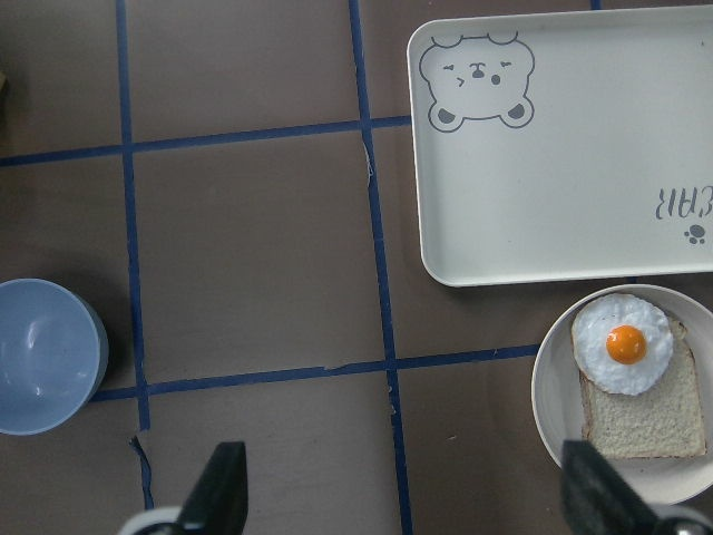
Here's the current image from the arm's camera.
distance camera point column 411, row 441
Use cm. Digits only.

48.9

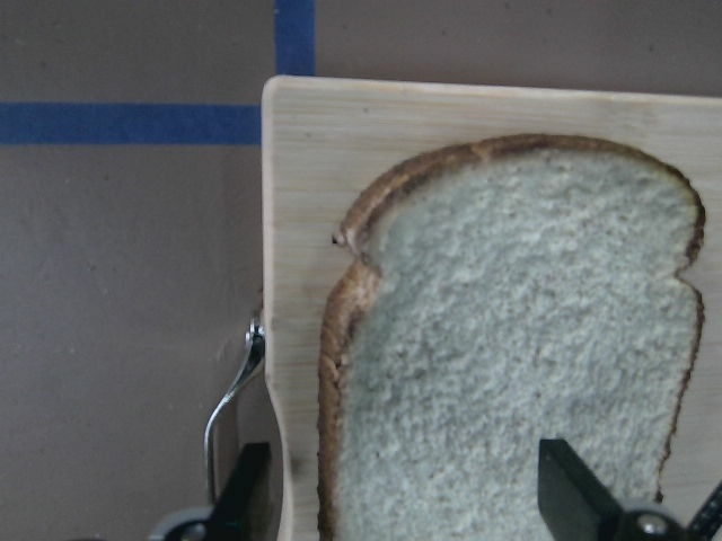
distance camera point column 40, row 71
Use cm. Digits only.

12.3

